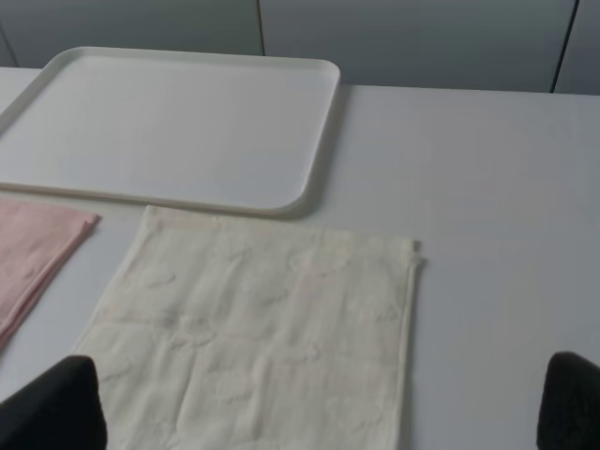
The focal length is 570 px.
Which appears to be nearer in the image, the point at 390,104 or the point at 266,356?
the point at 266,356

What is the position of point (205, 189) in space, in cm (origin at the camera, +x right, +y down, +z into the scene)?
(-9.8, -3.8, 57.7)

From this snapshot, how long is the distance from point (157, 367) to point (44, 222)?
0.215 m

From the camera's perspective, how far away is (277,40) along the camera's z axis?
0.789 metres

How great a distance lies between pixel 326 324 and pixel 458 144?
260 millimetres

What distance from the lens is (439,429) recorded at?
1.293 feet

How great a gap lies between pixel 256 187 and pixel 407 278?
185 mm

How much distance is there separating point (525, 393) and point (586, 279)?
12.3cm

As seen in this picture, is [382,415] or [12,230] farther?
[12,230]

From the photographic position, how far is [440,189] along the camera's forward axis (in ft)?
1.817

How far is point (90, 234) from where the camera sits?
21.38 inches

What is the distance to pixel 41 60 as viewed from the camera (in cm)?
90.7

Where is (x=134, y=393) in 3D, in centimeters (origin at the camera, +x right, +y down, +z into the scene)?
(-12.2, 12.1, 42.0)

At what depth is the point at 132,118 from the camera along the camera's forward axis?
66.7cm

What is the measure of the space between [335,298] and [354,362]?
60 millimetres

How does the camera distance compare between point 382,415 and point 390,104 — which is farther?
point 390,104

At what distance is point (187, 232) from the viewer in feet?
1.757

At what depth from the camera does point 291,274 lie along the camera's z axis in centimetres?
49.2

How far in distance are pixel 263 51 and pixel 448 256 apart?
45.1cm

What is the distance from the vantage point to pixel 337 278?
19.12 inches

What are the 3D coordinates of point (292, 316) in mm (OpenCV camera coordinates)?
(-8, 72, 462)
